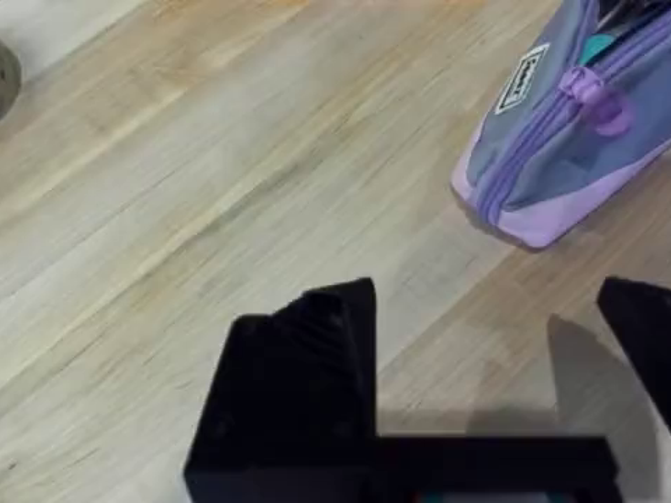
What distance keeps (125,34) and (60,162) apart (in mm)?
108

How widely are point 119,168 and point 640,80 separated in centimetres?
30.3

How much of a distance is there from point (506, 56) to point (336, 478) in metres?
0.30

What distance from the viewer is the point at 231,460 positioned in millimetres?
137

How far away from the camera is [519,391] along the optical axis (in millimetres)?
260

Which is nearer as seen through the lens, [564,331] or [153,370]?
[564,331]

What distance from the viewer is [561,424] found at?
25.2cm

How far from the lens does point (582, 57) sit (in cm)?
22.7

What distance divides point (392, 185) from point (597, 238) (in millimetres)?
123

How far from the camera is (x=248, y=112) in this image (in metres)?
0.34

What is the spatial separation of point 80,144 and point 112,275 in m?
0.10

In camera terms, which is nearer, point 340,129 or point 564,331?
point 564,331

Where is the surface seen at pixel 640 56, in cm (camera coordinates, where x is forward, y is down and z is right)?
(20.7, -8.2, 12.9)

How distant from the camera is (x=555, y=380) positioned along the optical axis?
259 mm

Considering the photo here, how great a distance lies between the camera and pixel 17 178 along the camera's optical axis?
13.84 inches

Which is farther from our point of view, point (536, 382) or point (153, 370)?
point (153, 370)

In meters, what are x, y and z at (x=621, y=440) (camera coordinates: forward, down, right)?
(0.245, 0.095, 0.143)

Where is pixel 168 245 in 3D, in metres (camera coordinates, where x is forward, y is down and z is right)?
(0.319, -0.004, -0.101)

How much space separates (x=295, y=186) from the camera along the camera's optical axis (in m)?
0.32

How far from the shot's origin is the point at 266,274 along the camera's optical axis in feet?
0.99

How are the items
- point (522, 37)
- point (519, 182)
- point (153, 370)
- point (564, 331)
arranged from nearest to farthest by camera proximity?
point (519, 182), point (564, 331), point (153, 370), point (522, 37)

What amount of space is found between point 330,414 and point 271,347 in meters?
0.03

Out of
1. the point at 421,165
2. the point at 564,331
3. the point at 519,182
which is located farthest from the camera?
the point at 421,165
